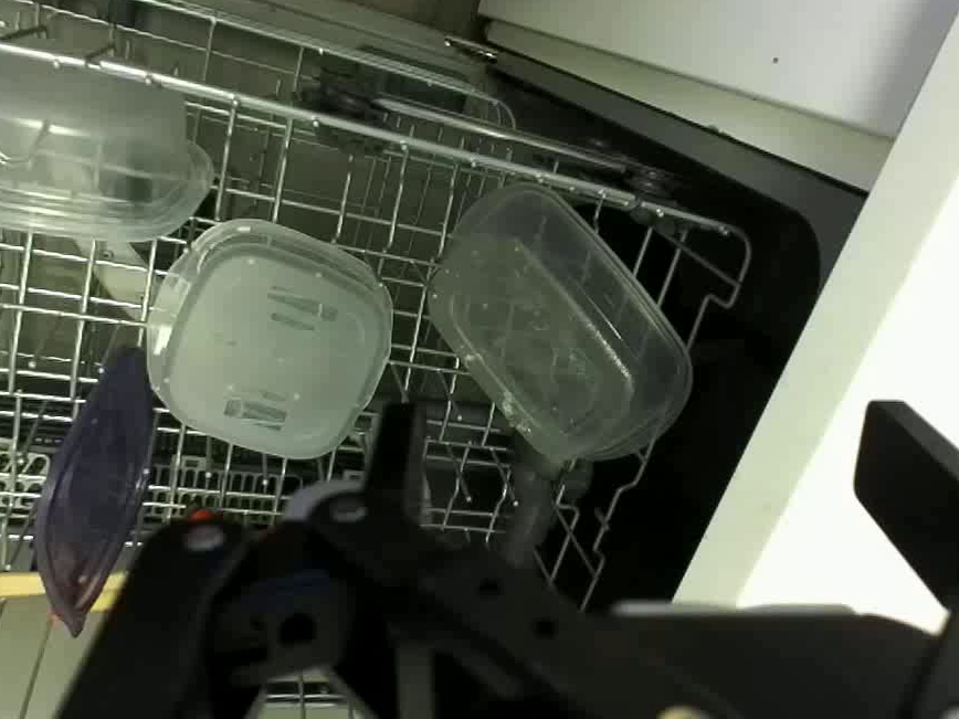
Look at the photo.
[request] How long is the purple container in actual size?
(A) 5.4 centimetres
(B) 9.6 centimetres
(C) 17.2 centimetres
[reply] C
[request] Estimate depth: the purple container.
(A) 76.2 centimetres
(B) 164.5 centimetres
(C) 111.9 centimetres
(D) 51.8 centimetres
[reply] D
